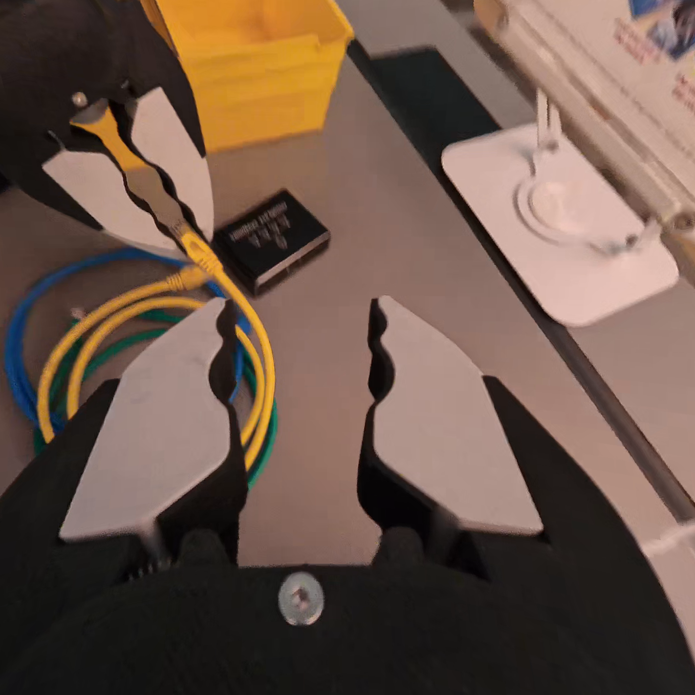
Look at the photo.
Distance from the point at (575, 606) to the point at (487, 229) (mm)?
387
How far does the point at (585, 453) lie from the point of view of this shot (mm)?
337
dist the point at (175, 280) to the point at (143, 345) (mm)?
57
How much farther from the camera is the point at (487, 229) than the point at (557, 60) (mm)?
120
